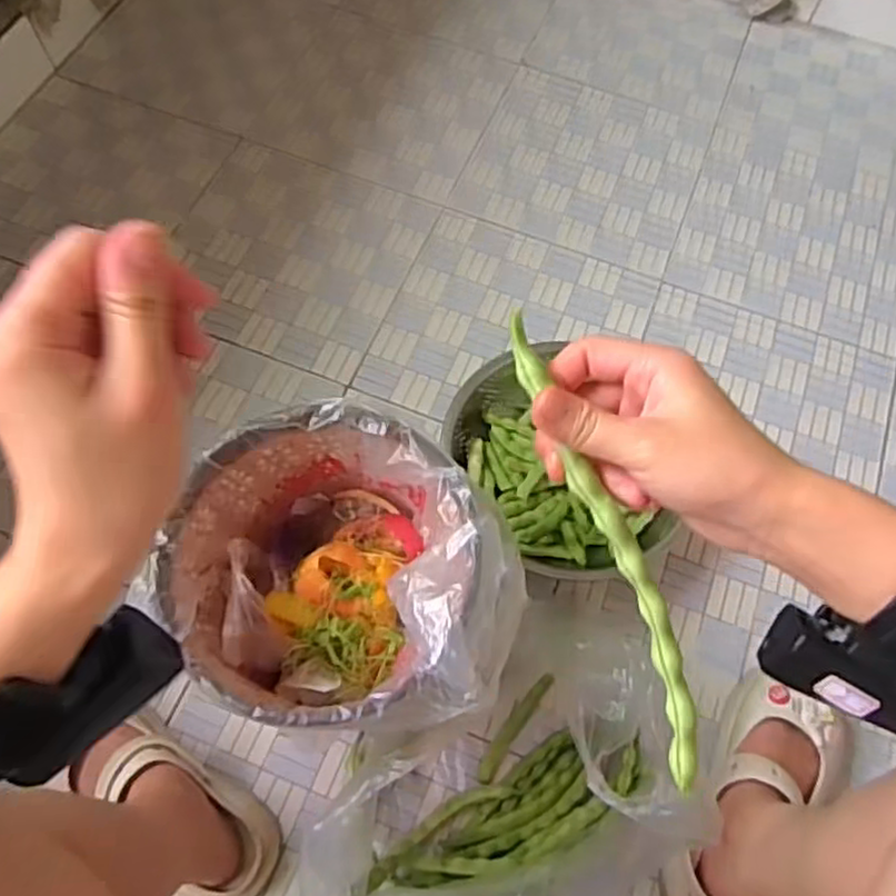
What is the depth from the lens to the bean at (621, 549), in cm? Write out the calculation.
Edges: (517, 312), (697, 771)
Actual size across the view ≈ 21.4 cm
Size in the image = √((697 - 517)² + (771 - 312)²) = 493 px
Focal length ≈ 760 px
Distance = focal length · actual size / size in the image = 760 · 21.4 / 493 = 33.0 cm
